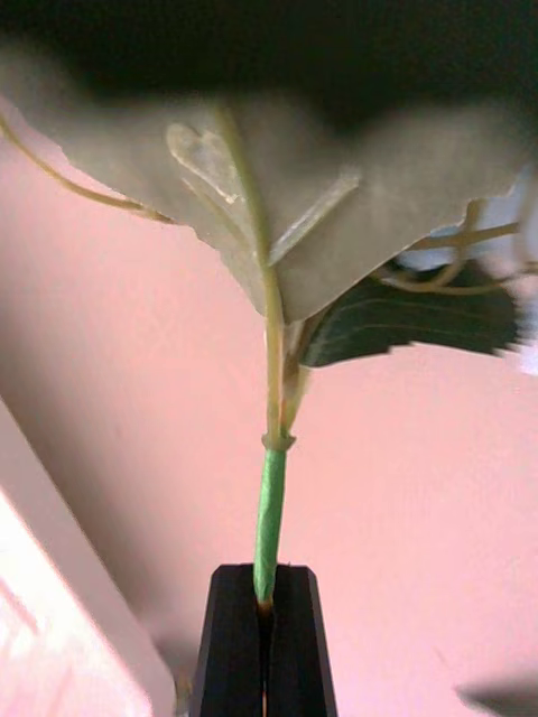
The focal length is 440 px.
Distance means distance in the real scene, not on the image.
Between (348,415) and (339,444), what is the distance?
0.052 feet

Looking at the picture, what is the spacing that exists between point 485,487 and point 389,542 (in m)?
0.055

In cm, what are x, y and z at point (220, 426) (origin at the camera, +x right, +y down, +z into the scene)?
(-2.1, 3.0, 19.7)

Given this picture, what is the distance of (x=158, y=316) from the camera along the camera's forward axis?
6.88 inches

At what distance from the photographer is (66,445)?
0.208 meters

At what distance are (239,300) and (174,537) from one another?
0.138m

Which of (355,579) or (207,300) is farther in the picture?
(355,579)

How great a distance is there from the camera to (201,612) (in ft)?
0.851

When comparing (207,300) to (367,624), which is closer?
(207,300)

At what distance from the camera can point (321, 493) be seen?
0.692 feet

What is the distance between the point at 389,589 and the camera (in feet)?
0.784

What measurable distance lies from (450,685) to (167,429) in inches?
9.89

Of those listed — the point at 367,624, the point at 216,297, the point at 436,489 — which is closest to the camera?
the point at 216,297

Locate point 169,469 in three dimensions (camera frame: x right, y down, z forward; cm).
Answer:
(-4.6, 5.3, 21.1)

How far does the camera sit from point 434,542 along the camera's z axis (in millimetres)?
221

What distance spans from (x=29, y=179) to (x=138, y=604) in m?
0.236

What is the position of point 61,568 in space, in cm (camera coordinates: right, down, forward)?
(-8.9, 9.1, 18.8)

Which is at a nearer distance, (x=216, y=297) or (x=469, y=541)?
(x=216, y=297)

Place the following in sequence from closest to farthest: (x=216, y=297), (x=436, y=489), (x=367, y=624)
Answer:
1. (x=216, y=297)
2. (x=436, y=489)
3. (x=367, y=624)

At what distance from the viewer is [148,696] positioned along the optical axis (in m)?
0.227

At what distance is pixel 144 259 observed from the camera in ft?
0.540

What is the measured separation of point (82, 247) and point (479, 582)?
25.3cm

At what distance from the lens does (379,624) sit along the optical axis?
25.4 cm
